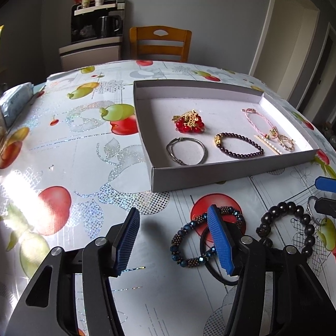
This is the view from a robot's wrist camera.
What's the z-distance of the shallow grey cardboard tray at (226, 171) from the camera? Answer in a sentence. -> Relative to the camera, the shallow grey cardboard tray at (226, 171) sits at a depth of 14.6cm.
Find the distance between the spot at (195, 218) and the camera. Answer in a sentence. -> The spot at (195, 218) lies at roughly 13.3cm from the camera.
Please tell me the depth of the spot at (137, 107) as seen from the camera. Answer in a sentence. -> The camera sees the spot at (137, 107) at a depth of 23.8cm.
Along the viewing direction, how far away is the spot at (292, 130)? Answer in a sentence. -> The spot at (292, 130) appears at a camera distance of 24.5cm.
How far off is the fruit-print cloth at (71, 155) from whoever took this picture? Answer in a sentence. -> The fruit-print cloth at (71, 155) appears at a camera distance of 17.1cm.
Please report the distance between the lens and the spot at (75, 124). Answer in a sentence. -> In camera coordinates, the spot at (75, 124) has a depth of 20.9cm.
Can you tell how far the spot at (190, 68) is from the camera? Answer in a sentence. -> In camera coordinates, the spot at (190, 68) has a depth of 44.3cm.
